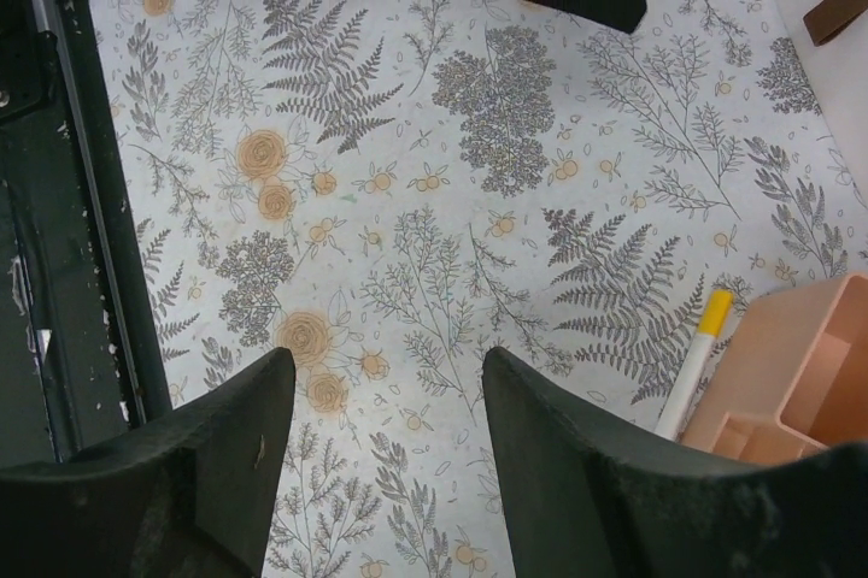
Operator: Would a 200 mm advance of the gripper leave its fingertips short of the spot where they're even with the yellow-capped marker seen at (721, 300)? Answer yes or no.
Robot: No
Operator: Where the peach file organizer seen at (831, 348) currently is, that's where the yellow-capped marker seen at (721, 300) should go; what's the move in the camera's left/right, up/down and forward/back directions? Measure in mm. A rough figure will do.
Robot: right: 62, down: 30, back: 10
